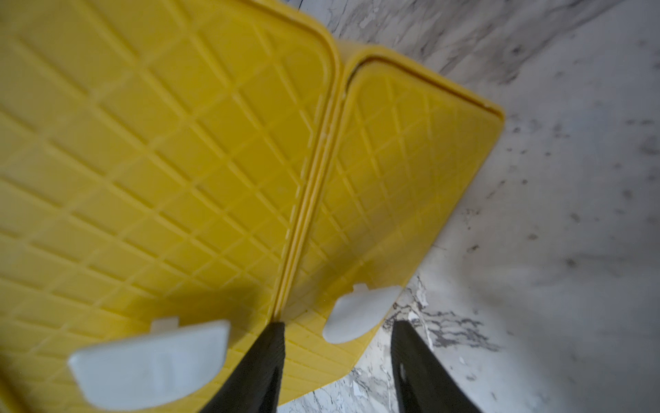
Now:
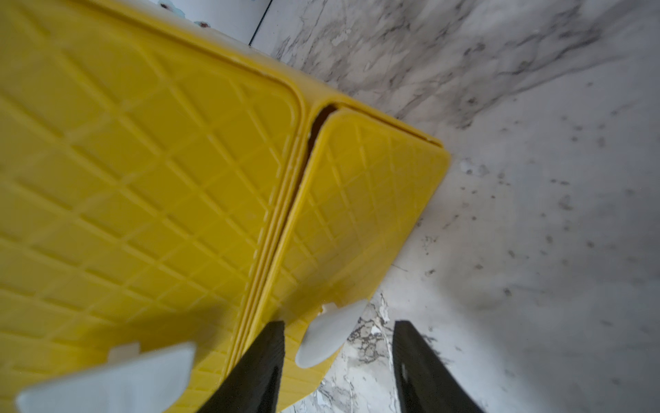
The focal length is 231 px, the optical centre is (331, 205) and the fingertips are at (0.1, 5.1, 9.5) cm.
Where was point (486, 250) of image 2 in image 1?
[540, 216]
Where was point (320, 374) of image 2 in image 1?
[354, 358]
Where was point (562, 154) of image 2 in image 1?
[640, 88]
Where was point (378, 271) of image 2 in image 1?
[414, 252]
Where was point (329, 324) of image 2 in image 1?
[358, 305]
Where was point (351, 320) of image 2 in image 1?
[384, 305]
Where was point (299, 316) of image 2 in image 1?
[329, 294]
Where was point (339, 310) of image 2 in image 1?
[371, 292]
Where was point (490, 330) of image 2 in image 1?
[549, 310]
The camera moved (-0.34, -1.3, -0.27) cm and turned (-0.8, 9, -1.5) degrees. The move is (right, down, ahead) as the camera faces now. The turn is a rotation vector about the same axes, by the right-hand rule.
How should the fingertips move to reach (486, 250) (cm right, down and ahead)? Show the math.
In image 1: (540, 216)
Lens distortion: small, but non-square pixels can throw off triangulation
Estimated depth ≈ 9.6 cm
Right of the camera ≈ 6.4 cm
Down from the camera ≈ 1.7 cm
From the fingertips = (right, down, depth) - fingertips = (6.4, 1.7, 9.6) - (0.1, 5.1, 9.5) = (6.3, -3.4, 0.1) cm
Between the fingers? no
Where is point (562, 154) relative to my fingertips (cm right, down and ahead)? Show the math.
In image 1: (640, 88)
Lens distortion: small
Corrected for the turn = (640, 88) rotated by (0.8, -9, 1.5) degrees = (560, 110)
Parallax in y = 110 - 154 = -44 px
Pixels from centre = 110 - 205 = -95 px
Depth = (focal length × move down - pixels from centre × move ahead) / parallax = (231 × (-1.3) - (-95) × (-0.27)) / (-44) = (-300.3 - 25.65) / (-44) = -325.95 / (-44) = 7.4 cm
Right of the camera = (x - centre x) × depth / focal length = (562 - 331) × 7.4 / 231 = 7.4 cm
Down from the camera = (y - centre y) × depth / focal length = (154 - 205) × 7.4 / 231 = -1.6 cm
From the fingertips = (right, down, depth) - fingertips = (7.4, -1.6, 7.4) - (0.1, 5.1, 9.5) = (7.3, -6.7, -2.1) cm
Between the fingers? no
